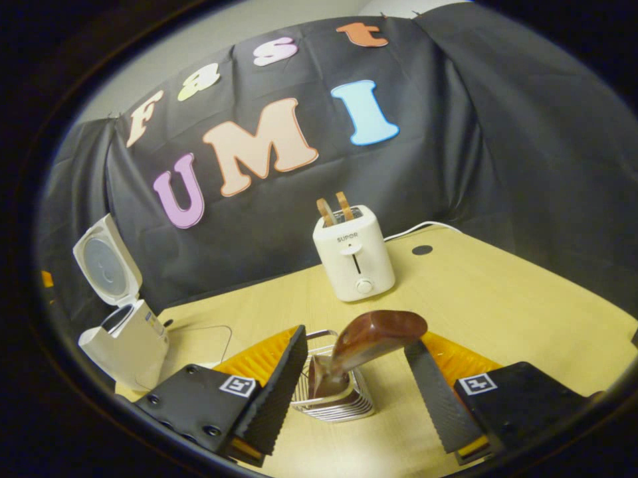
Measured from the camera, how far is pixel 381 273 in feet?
1.168

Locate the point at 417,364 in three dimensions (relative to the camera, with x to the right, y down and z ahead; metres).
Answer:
(0.053, 0.083, 0.093)

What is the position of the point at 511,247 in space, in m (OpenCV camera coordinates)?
(0.745, 0.031, 0.581)

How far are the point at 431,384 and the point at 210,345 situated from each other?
49.7 centimetres

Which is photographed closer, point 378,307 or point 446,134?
point 378,307

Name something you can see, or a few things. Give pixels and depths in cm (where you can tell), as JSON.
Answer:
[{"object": "worktop", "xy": [498, 286], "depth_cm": 25.2}, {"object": "wooden spoon", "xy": [365, 341]}, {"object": "black-and-white square marker", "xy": [238, 385], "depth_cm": 6.5}, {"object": "toaster", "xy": [353, 255], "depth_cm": 34.8}, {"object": "chopstick holder", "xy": [331, 398]}]

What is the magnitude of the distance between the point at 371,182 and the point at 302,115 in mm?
374

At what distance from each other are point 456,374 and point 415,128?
0.750 metres

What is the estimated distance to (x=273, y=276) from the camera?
0.778 metres

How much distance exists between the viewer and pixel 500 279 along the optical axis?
0.264 meters

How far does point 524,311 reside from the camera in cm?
17.6

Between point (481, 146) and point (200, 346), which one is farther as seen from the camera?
point (481, 146)

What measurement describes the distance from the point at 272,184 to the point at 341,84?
495mm

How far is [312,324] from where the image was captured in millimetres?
368

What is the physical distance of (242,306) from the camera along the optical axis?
1.794 feet

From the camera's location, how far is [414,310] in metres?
0.300

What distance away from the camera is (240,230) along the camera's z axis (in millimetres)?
740

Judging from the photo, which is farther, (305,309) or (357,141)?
(357,141)
